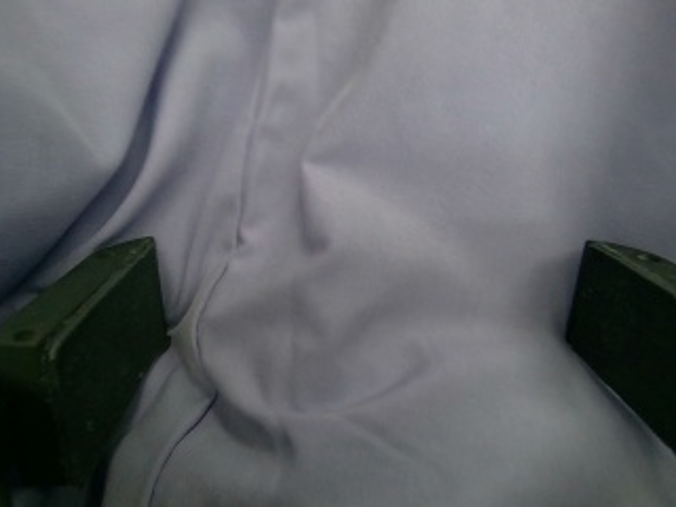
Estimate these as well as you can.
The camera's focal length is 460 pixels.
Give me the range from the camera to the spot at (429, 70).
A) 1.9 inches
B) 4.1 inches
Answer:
B)
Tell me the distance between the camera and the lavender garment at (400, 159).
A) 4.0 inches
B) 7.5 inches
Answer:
A)
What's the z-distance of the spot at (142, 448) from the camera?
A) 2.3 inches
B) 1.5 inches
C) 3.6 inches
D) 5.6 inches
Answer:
C)
